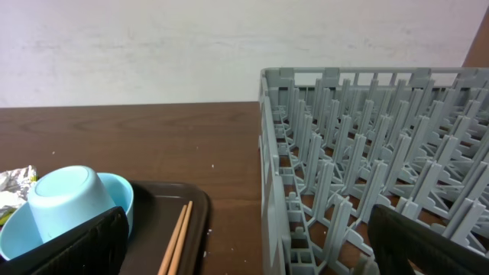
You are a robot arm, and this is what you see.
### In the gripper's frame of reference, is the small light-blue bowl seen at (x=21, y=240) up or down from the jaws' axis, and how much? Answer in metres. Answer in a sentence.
The up/down offset of the small light-blue bowl seen at (x=21, y=240) from the tool axis, in the end effector's frame, is 0.125 metres down.

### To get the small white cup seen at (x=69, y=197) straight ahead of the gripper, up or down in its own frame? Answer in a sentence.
For pointing at the small white cup seen at (x=69, y=197), the required vertical shift in the tool frame is down.

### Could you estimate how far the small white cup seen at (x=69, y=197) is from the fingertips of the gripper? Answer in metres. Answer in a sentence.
The distance separating the small white cup seen at (x=69, y=197) from the fingertips is 0.202 metres.

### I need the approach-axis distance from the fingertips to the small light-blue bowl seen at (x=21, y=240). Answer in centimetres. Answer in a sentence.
The approach depth from the fingertips to the small light-blue bowl seen at (x=21, y=240) is about 10.7 centimetres.

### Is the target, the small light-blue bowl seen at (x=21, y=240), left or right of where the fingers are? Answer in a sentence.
Relative to my fingers, the small light-blue bowl seen at (x=21, y=240) is on my left.

